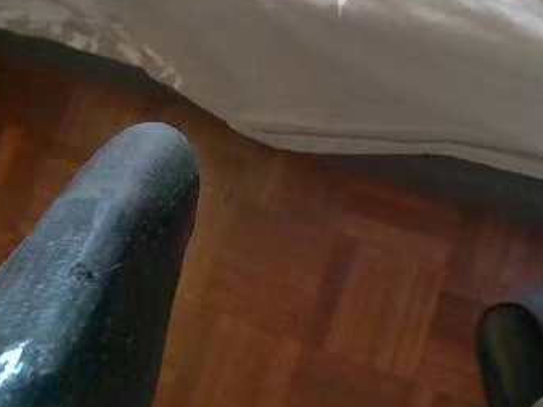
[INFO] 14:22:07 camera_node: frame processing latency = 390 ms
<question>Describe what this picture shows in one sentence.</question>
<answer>Two dark gripper fingers reach over a reddish-brown wooden parquet floor, with pale, shiny fabric hanging along the top.</answer>
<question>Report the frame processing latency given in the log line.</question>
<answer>390 ms</answer>
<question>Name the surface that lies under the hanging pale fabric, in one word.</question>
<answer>Floor</answer>
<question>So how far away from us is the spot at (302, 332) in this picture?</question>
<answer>Roughly 0.726 m.</answer>
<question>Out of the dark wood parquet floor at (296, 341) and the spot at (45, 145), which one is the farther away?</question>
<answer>The spot at (45, 145), it's more distant.</answer>
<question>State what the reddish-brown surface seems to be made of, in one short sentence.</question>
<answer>It seems to be made of wood.</answer>
